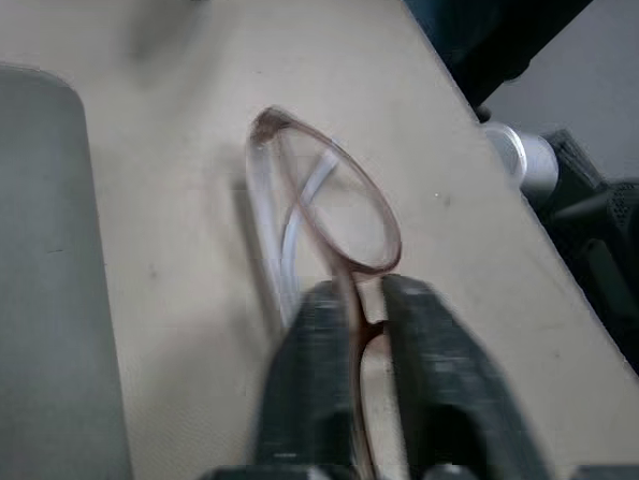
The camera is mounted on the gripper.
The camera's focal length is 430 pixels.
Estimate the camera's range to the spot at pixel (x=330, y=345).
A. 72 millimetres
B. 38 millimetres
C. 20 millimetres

A

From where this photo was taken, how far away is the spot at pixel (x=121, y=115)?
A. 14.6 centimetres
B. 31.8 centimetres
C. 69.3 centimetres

A

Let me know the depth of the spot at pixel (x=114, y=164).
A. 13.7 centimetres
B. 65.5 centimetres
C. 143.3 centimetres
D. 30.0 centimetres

A

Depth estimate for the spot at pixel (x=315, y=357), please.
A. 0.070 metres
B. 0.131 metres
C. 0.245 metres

A

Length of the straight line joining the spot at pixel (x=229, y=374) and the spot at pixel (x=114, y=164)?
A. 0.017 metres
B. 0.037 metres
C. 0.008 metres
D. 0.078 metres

D

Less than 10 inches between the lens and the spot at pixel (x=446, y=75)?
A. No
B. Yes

B

